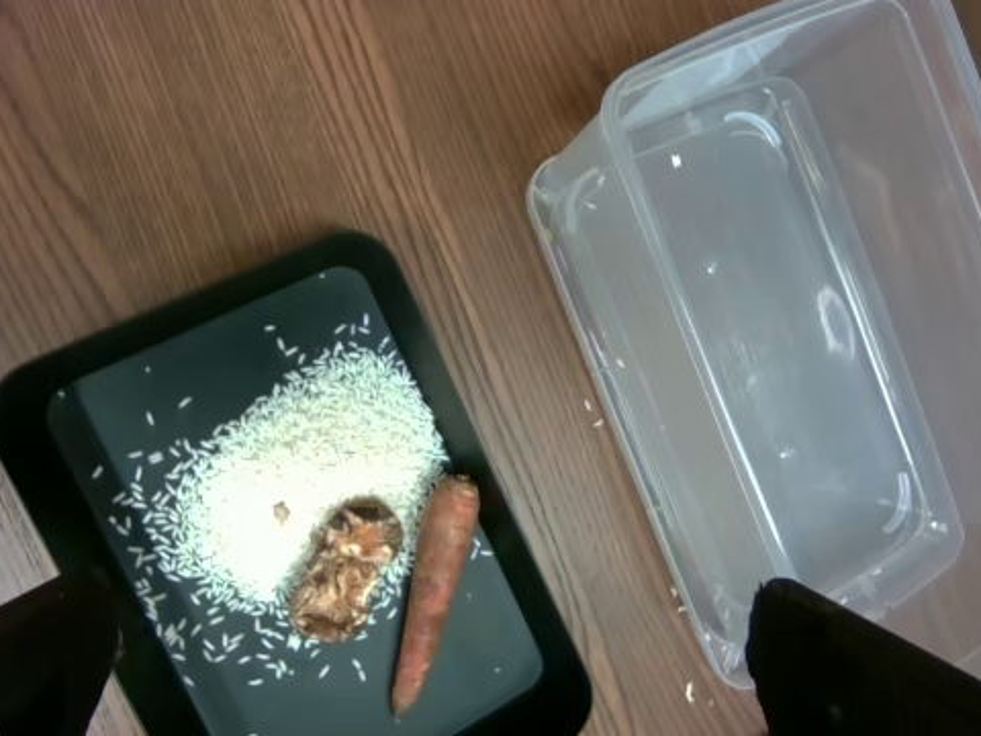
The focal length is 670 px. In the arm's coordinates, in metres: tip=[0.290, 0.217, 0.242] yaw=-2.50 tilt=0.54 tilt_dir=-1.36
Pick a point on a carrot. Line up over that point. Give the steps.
Carrot: at (454, 499)
Spot straight below the gripper: (315, 451)
Error right in the picture ≈ 0.066 m
Error up in the picture ≈ -0.023 m
Picture right, in the arm's axes = (cos(yaw), sin(yaw)) = (cos(-2.50), sin(-2.50)) = (-0.801, -0.598)
Picture up, in the arm's axes = (-sin(yaw), cos(yaw)) = (0.598, -0.801)
Move = error right * picture right + error up * picture up = 0.066 * (-0.801, -0.598) + (-0.023) * (0.598, -0.801) = (-0.067, -0.021) m
Goal = tip + move = (0.290, 0.217) + (-0.067, -0.021) = (0.223, 0.196) m
Distance to move = sqrt((-0.067)^2 + (-0.021)^2) = 0.070 m
Lined up already (within 0.02 m)? 0.070 >= 0.02, so no
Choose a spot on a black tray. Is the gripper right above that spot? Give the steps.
Black tray: at (195, 350)
Spot straight below the gripper: (315, 451)
Error right in the picture ≈ -0.058 m
Error up in the picture ≈ 0.049 m
Picture right, in the arm's axes = (cos(yaw), sin(yaw)) = (cos(-2.50), sin(-2.50)) = (-0.801, -0.598)
Picture up, in the arm's axes = (-sin(yaw), cos(yaw)) = (0.598, -0.801)
Move = error right * picture right + error up * picture up = -0.058 * (-0.801, -0.598) + 0.049 * (0.598, -0.801) = (0.076, -0.005) m
Goal = tip + move = (0.290, 0.217) + (0.076, -0.005) = (0.366, 0.212) m
Distance to move = sqrt(0.076^2 + (-0.005)^2) = 0.076 m
Lined up (within 0.02 m)? 0.076 >= 0.02, so no
